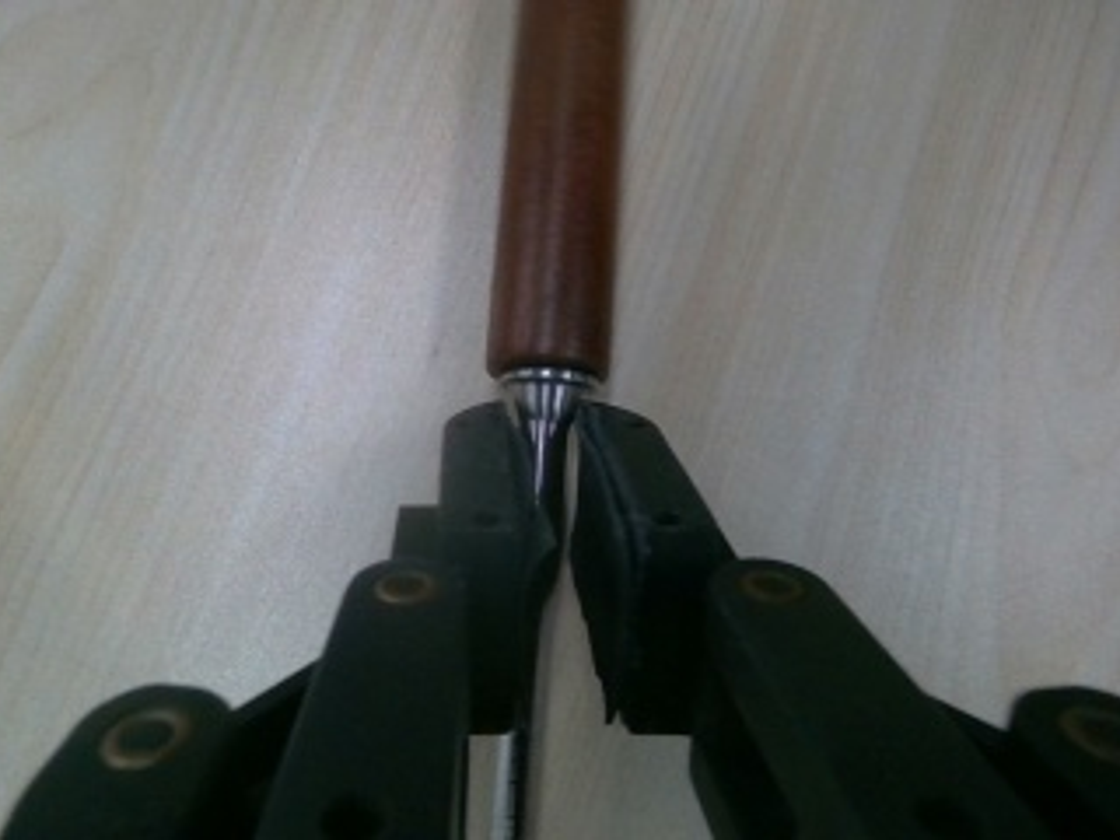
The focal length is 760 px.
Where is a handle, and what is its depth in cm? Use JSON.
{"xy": [558, 190], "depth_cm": 9.9}
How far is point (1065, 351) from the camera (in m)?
0.121
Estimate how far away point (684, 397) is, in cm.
11.7
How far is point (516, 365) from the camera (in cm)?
9.9
